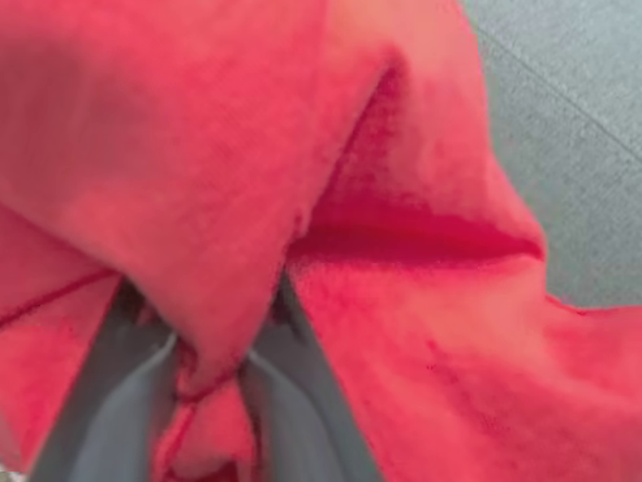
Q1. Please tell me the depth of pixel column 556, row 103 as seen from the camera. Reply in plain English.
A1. 0.356m from the camera.

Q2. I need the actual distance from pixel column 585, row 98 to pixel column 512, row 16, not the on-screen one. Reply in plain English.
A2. approx 0.064m

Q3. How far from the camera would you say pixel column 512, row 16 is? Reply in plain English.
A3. It's 0.378m away.

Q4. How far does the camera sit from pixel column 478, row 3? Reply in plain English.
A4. Close to 0.385m.

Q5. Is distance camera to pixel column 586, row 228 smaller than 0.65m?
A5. yes

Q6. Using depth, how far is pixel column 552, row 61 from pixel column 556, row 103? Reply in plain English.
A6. Around 0.025m.

